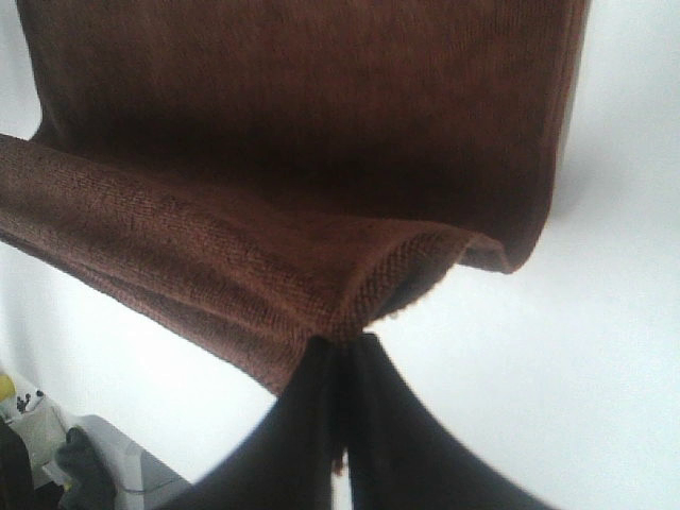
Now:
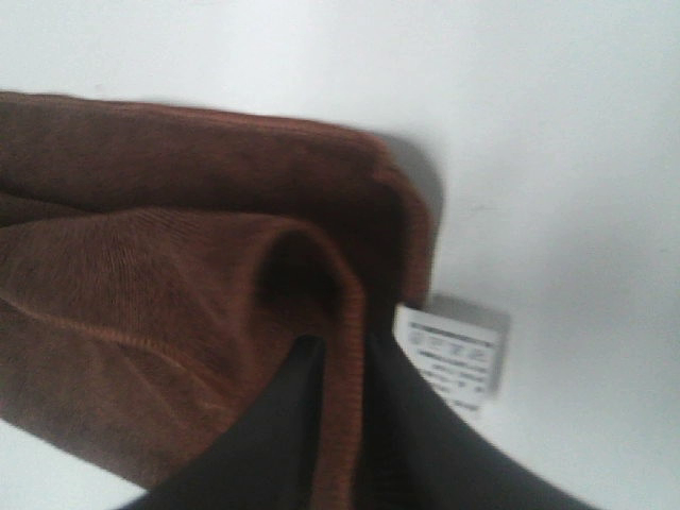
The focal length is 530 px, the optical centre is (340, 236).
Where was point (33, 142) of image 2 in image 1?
out of view
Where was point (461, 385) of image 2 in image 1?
out of view
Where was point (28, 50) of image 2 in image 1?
out of view
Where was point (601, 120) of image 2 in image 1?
out of view
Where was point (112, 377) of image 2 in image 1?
out of view
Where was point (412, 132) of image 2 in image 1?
out of view
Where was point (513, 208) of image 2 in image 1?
out of view
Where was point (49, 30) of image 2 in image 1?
out of view
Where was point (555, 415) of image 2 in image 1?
out of view
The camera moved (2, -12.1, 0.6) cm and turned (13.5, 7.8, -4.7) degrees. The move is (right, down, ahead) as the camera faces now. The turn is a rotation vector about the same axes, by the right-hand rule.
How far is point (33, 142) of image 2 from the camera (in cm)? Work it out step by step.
In image 1: out of view, so can't triangulate
Estimated depth ≈ 22.2 cm
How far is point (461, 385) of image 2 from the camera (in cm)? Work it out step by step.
In image 1: out of view, so can't triangulate
Estimated depth ≈ 15.4 cm
